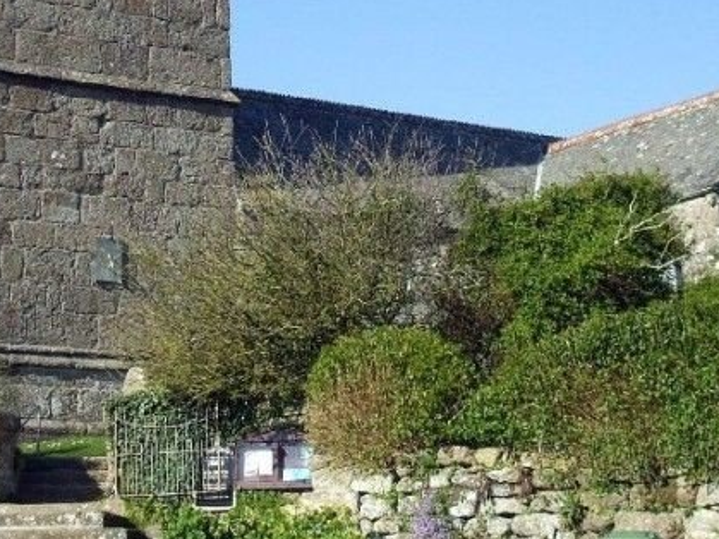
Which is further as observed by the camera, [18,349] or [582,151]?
[582,151]

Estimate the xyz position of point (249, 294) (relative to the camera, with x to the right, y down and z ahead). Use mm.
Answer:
(-1370, 306, 20941)

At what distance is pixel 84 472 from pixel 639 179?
8.50m

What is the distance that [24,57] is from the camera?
28747 millimetres

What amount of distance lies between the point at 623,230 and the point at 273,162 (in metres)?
12.0

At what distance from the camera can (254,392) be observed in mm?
21109

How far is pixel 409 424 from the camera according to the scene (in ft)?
52.8

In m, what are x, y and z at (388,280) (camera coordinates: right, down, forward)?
(0.36, 0.13, 21.02)

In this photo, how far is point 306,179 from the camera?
23693 millimetres

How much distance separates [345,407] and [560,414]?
2212mm

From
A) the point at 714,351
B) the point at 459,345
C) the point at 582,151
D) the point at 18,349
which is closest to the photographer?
the point at 714,351

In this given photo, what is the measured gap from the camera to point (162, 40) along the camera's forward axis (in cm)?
3039

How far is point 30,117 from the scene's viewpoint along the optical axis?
2865 cm

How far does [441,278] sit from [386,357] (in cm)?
479

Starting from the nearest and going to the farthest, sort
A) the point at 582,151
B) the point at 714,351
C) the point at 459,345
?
the point at 714,351 < the point at 459,345 < the point at 582,151

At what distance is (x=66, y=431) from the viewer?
27723mm

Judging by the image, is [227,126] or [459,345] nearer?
[459,345]

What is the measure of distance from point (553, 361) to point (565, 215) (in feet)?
17.8

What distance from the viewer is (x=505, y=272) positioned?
815 inches

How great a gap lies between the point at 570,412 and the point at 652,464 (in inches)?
35.4

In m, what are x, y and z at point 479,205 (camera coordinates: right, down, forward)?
(1.54, -0.83, 21.62)

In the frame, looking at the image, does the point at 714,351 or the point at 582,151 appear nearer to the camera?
the point at 714,351

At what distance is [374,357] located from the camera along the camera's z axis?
16.7 m
